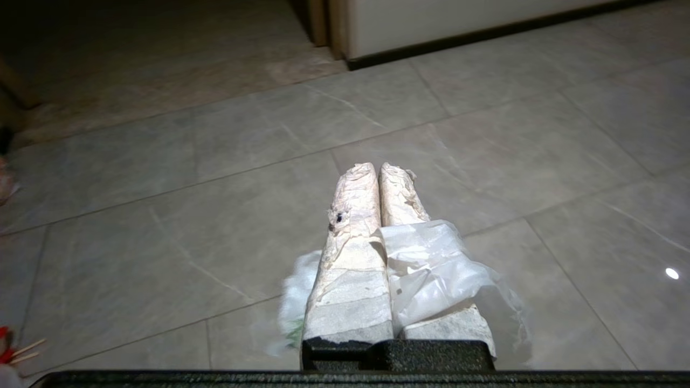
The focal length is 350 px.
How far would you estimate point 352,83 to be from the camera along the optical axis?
1.245 m

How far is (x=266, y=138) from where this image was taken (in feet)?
3.603

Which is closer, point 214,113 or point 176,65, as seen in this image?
point 214,113

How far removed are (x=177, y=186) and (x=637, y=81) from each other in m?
1.550

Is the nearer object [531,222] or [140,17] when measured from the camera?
[531,222]

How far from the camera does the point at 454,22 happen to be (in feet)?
4.195

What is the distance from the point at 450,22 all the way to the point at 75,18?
1.731 meters

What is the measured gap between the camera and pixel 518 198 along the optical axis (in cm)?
92.2

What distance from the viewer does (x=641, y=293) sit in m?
0.758

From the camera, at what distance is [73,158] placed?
1090 mm

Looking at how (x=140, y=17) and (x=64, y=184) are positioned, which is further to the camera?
(x=140, y=17)

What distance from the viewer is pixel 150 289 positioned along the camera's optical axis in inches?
32.12

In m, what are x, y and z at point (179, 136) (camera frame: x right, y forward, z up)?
(-0.533, 1.124, 0.194)

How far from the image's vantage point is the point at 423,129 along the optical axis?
1089mm

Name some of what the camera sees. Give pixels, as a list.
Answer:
- trash bag (431,270)

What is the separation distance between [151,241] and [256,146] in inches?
15.68

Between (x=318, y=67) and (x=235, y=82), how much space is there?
12.35 inches

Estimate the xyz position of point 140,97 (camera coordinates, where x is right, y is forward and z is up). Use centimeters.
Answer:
(-73.8, 125.7, 35.6)
